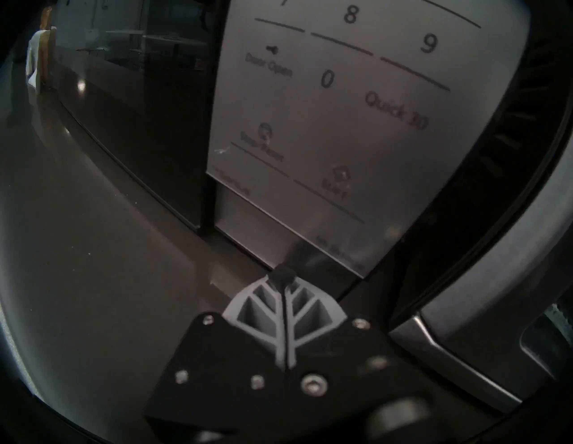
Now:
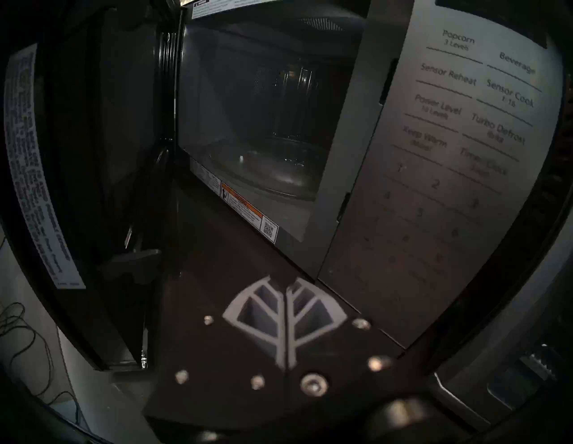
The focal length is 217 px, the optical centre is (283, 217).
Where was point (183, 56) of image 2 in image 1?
out of view
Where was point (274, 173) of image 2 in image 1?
hidden
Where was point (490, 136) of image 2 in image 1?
moved
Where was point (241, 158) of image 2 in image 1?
hidden
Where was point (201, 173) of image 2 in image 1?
hidden
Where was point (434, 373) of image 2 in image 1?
[415, 318]
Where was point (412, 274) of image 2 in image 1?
[374, 101]
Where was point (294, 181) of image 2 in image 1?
hidden
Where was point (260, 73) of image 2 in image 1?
out of view
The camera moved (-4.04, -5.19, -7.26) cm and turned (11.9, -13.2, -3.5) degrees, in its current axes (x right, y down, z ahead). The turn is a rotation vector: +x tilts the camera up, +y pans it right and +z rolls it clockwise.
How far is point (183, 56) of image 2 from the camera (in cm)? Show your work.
In image 1: out of view, so can't triangulate
Depth ≈ 34.4 cm
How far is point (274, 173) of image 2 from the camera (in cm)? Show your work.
In image 1: hidden, so can't triangulate
Depth ≈ 37.0 cm
